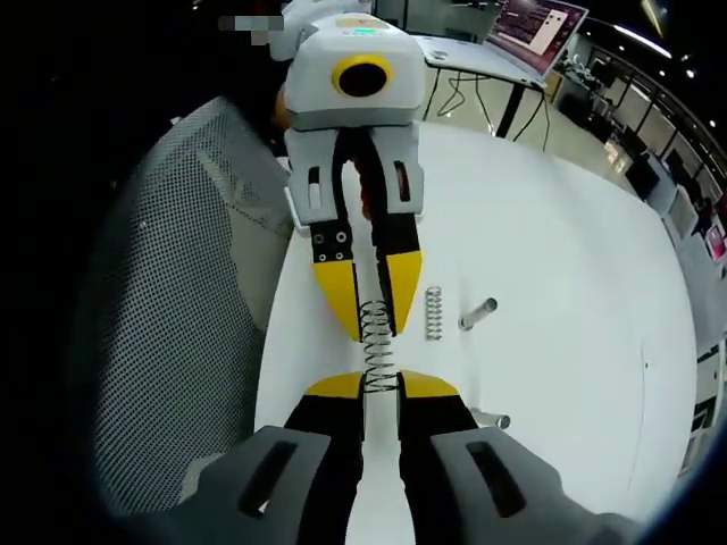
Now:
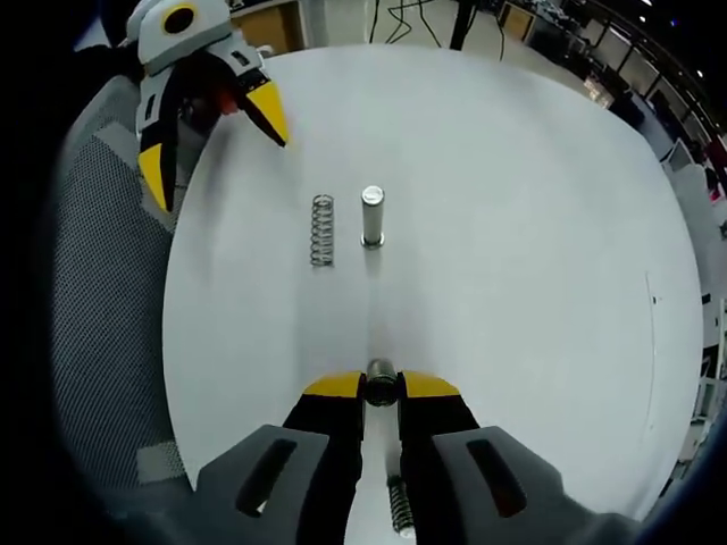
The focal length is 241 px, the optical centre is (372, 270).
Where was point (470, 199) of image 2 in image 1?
[528, 297]
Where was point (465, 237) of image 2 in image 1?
[523, 326]
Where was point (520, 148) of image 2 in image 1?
[562, 251]
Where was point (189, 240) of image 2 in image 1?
[300, 295]
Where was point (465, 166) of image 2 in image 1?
[526, 269]
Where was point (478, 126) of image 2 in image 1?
[535, 231]
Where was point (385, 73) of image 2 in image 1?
[465, 165]
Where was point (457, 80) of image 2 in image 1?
[519, 179]
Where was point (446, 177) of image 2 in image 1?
[514, 279]
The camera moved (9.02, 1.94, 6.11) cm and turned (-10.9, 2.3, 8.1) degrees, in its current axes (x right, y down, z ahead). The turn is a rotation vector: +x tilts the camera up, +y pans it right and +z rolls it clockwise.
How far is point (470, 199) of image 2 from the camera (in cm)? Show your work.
Match in image 1: (528, 297)
Lens distortion: too large to triangulate
Estimated depth ≈ 18.3 cm
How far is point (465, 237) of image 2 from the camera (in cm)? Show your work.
Match in image 1: (523, 326)
Lens distortion: too large to triangulate
Estimated depth ≈ 17.2 cm
